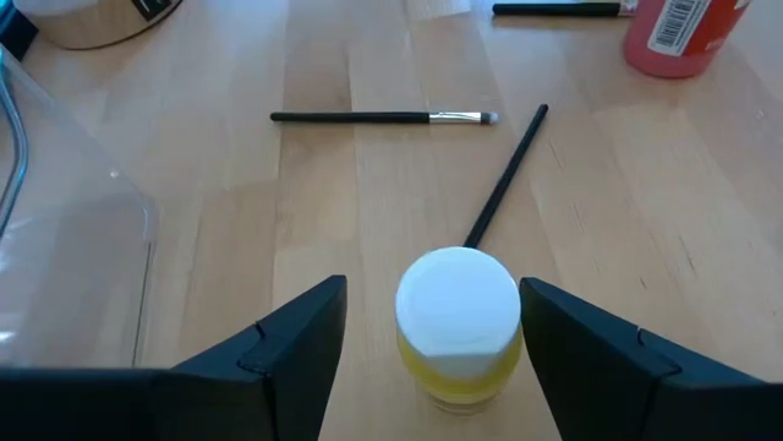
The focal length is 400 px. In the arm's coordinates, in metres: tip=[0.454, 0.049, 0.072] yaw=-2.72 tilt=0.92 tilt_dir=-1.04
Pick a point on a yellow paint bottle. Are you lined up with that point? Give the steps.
Yellow paint bottle: at (459, 325)
Going straight down, the gripper lands at: (431, 293)
Gap right in the image ≈ 0.006 m
Gap up in the image ≈ -0.016 m
Image right, in the arm's axes = (cos(yaw), sin(yaw)) = (cos(-2.72), sin(-2.72)) = (-0.912, -0.409)
Image up, in the arm's axes = (-sin(yaw), cos(yaw)) = (0.409, -0.912)
Move = gap right * image right + gap up * image up = 0.006 * (-0.912, -0.409) + (-0.016) * (0.409, -0.912) = (-0.012, 0.012) m
Goal = tip + move = (0.454, 0.049) + (-0.012, 0.012) = (0.442, 0.061) m
Distance to move = sqrt((-0.012)^2 + 0.012^2) = 0.017 m
Lined up (within 0.02 m)? 0.017 < 0.02, so yes
